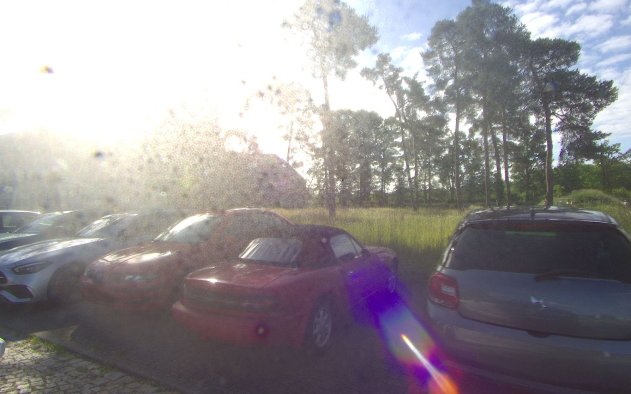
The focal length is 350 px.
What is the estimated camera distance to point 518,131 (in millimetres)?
45819

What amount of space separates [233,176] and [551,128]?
37.8 meters

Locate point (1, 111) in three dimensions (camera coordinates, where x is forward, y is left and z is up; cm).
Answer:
(2267, 2058, 539)

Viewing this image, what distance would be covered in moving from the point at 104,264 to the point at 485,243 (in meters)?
4.71

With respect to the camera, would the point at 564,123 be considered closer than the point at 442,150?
Yes

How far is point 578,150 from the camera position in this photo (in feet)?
128

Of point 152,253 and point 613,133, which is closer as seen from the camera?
point 152,253

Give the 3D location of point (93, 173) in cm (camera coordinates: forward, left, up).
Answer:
(3099, 1996, 201)

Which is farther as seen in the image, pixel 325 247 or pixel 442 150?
pixel 442 150

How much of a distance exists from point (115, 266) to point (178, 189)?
2455cm

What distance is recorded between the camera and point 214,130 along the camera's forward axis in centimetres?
1520

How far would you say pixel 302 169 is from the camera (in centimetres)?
5966

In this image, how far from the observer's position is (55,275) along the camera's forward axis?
5326 millimetres

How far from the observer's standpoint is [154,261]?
15.1 ft

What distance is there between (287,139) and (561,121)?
36.8 meters

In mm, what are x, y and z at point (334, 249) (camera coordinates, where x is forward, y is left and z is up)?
(4093, -222, -597)

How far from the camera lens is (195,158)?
13.7 metres

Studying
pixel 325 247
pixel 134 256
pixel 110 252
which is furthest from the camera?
pixel 110 252

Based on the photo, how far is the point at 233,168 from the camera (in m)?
17.1

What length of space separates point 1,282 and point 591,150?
4660cm

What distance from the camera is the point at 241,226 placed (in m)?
6.49

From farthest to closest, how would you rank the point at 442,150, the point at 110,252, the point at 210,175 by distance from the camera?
1. the point at 442,150
2. the point at 210,175
3. the point at 110,252

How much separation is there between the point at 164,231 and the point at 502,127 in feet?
170
